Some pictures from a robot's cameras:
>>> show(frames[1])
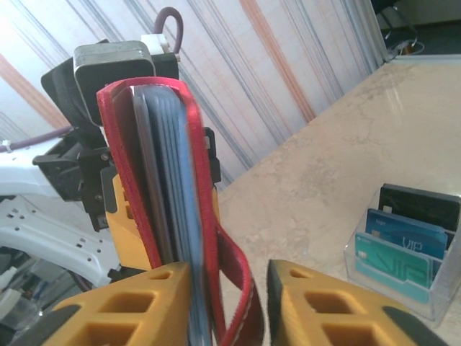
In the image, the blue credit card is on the right.
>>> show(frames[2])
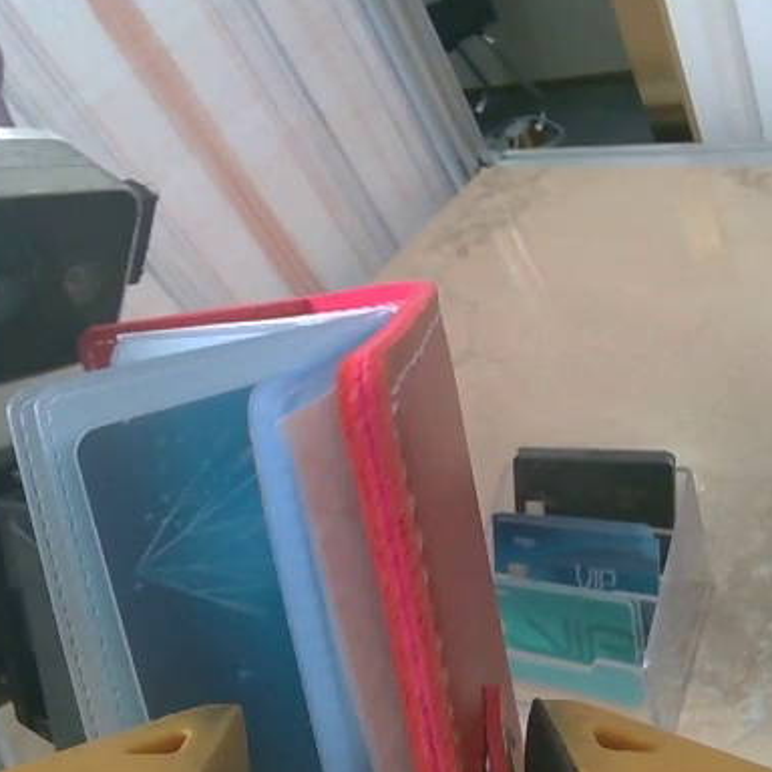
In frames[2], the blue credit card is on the right.
